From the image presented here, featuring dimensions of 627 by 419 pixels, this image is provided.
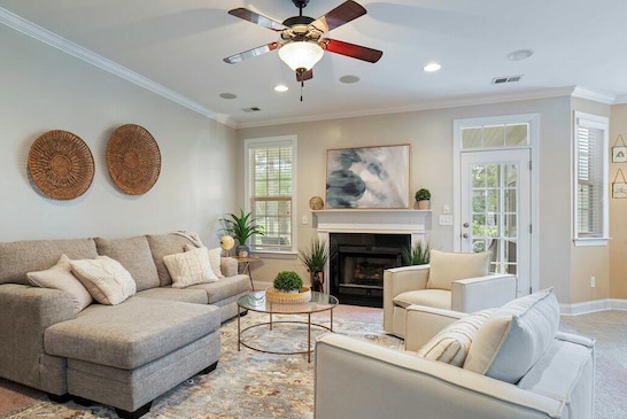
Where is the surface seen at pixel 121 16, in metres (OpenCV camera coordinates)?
(-1.47, -1.47, 2.69)

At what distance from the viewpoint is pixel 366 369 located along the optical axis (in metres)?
1.17

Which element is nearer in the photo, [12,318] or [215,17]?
[12,318]

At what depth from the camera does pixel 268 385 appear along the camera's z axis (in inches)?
93.0

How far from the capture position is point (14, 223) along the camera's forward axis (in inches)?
106

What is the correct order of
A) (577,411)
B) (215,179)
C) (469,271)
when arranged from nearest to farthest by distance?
(577,411) < (469,271) < (215,179)

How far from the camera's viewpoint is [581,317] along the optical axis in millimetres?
4255

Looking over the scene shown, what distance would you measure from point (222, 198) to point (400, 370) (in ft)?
15.3

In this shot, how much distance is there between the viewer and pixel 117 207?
364 cm

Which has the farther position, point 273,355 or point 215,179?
point 215,179

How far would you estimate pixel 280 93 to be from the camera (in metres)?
4.41

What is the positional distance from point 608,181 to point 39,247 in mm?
6161

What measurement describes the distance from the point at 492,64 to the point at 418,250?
2.23 m

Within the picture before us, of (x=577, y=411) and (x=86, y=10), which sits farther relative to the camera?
(x=86, y=10)

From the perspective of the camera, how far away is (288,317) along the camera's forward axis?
13.1 feet

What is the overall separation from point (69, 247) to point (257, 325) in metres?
1.84

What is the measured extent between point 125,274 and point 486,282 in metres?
2.98

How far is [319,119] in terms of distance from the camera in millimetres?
5326

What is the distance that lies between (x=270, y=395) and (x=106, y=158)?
281cm

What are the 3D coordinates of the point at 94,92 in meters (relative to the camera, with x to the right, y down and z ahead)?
(-2.15, -1.14, 3.42)

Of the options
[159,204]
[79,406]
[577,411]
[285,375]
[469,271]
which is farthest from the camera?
[159,204]

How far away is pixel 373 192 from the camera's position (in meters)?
4.98

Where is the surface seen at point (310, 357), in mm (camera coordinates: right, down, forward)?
(-27, 1192, 2821)
